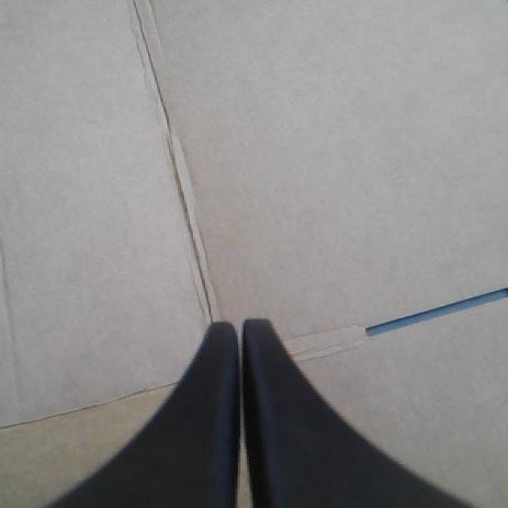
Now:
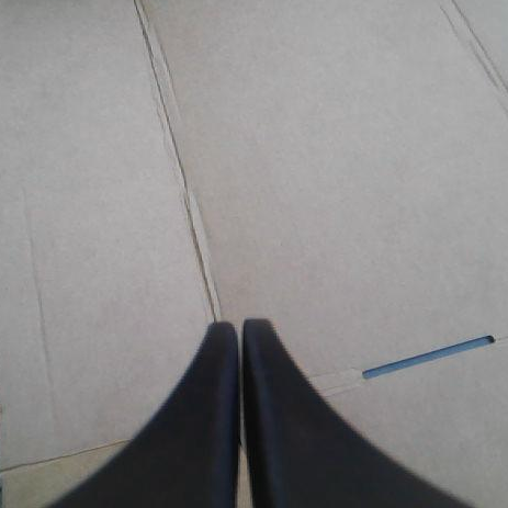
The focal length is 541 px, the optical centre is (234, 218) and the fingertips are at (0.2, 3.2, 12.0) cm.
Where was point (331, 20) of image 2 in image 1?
out of view
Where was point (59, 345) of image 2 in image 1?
[24, 299]
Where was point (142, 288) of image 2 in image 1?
[119, 238]
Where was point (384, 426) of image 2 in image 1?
[390, 388]
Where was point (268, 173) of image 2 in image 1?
[261, 114]
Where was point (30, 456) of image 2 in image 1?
out of view
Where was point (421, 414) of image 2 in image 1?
[433, 374]
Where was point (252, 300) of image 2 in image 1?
[243, 252]
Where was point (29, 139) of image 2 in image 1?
out of view
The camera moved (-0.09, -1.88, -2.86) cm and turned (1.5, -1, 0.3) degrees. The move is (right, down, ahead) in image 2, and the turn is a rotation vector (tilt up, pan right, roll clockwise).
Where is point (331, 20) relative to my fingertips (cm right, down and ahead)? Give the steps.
Same point in image 1: out of view, so can't triangulate
Estimated depth ≈ 30.2 cm
Right of the camera = (x - centre x) * depth / focal length = (331 - 234) * 30.2 / 541 = 5.4 cm
Down from the camera = (y - centre y) * depth / focal length = (20 - 218) * 30.2 / 541 = -11.1 cm
From the fingertips = (right, down, depth) - fingertips = (5.4, -11.1, 30.2) - (0.2, 3.2, 12.0) = (5.2, -14.3, 18.2) cm
If I closed now, would that point be between the fingertips? no
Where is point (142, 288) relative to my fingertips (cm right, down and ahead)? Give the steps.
Same point in image 1: (119, 238)
Lens distortion: small
Without the rotation = (119, 238) rotated by (-1.5, 1, -0.3) degrees = (129, 253)
Shift in y = 253 - 288 = -35 px
Pixels from centre = 253 - 218 = 35 px
Depth = (focal length * move down - pixels from centre * move ahead) / shift = (541 * (-1.88) - 35 * (-2.86)) / (-35) = (-1017.08 - (-100.1)) / (-35) = -916.98 / (-35) = 26.2 cm
Right of the camera = (x - centre x) * depth / focal length = (142 - 234) * 26.2 / 541 = -4.5 cm
Down from the camera = (y - centre y) * depth / focal length = (288 - 218) * 26.2 / 541 = 3.4 cm
From the fingertips = (right, down, depth) - fingertips = (-4.5, 3.4, 26.2) - (0.2, 3.2, 12.0) = (-4.7, 0.2, 14.2) cm
If I closed now, would that point be between the fingertips? no
